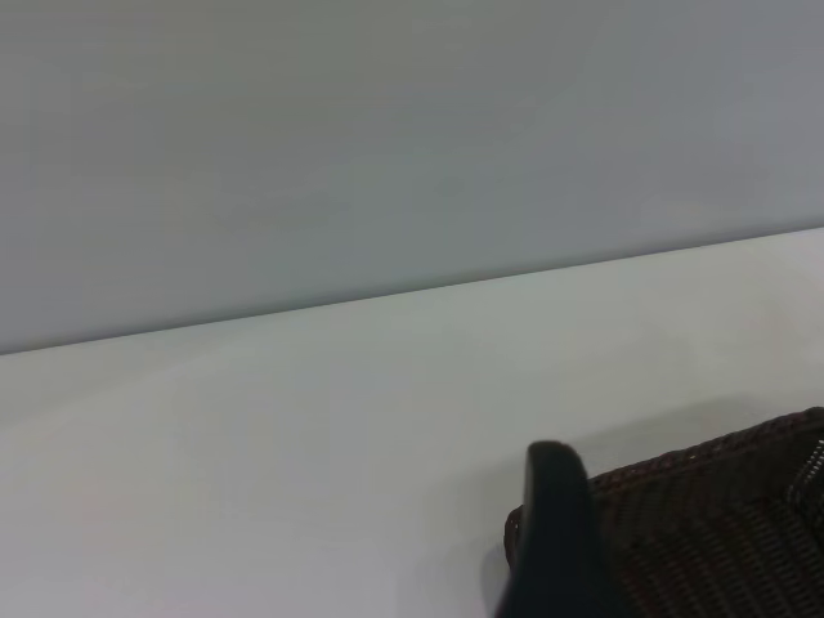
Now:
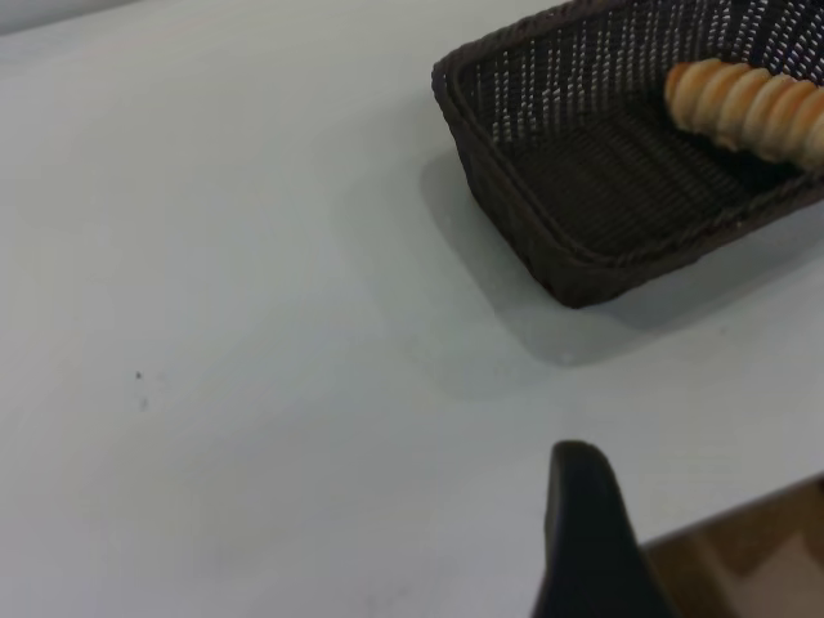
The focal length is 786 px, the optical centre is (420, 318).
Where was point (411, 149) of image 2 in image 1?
[476, 535]
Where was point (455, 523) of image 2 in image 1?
out of view
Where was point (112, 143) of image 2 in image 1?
[207, 483]
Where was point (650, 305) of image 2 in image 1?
out of view
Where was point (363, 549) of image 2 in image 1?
out of view
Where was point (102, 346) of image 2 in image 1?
out of view
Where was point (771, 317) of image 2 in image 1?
out of view
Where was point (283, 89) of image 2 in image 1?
[367, 443]
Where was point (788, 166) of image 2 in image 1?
out of view
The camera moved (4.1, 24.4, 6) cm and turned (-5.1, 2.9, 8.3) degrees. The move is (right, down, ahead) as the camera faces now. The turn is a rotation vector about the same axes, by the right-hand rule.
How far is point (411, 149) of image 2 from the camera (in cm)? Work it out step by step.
In image 1: (476, 535)
Lens distortion: small
Corrected for the turn = (476, 535) rotated by (5.1, -2.9, -8.3) degrees = (461, 454)
Parallax in y = 454 - 149 = 305 px
Pixels from centre = 454 - 318 = 136 px
Depth = (focal length * move down - pixels from centre * move ahead) / parallax = (786 * 24.4 - 136 * 6) / 305 = (19178.4 - 816) / 305 = 18362.4 / 305 = 60.2 cm
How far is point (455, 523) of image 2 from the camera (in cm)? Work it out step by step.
In image 1: out of view, so can't triangulate
Depth by eye: about 45.1 cm
